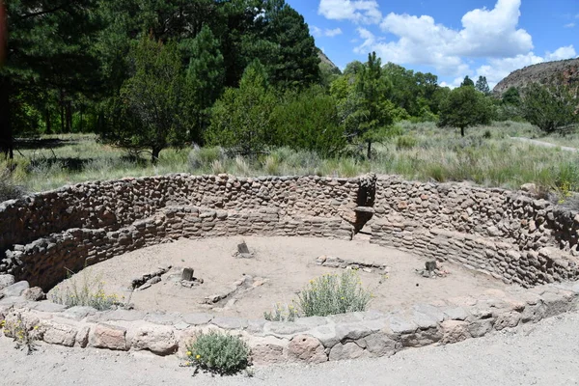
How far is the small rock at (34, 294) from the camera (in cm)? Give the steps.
Opposite edges: (22, 294), (45, 294)
Actual size ~ 27.7 cm
Apparent size = 45 - 22 = 23 px
Focal length ~ 450 px
Distance from the camera = focal length * actual size / apparent size = 450 * 27.7 / 23 = 542.0 cm
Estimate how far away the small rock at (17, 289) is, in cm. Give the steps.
Opposite edges: (4, 295), (29, 283)
Actual size ~ 32.2 cm
Apparent size = sqrt((29 - 4)**2 + (295 - 283)**2) = 28 px
Distance from the camera = focal length * actual size / apparent size = 450 * 32.2 / 28 = 517.5 cm
